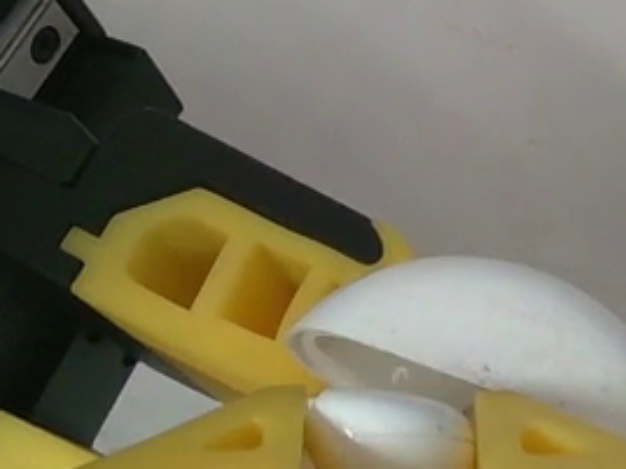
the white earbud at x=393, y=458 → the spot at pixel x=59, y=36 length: 89 mm
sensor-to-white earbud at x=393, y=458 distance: 86 mm
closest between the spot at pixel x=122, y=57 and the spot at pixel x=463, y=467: The spot at pixel x=463, y=467
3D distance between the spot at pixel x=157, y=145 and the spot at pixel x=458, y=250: 200 mm
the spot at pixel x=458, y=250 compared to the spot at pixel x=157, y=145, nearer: The spot at pixel x=157, y=145
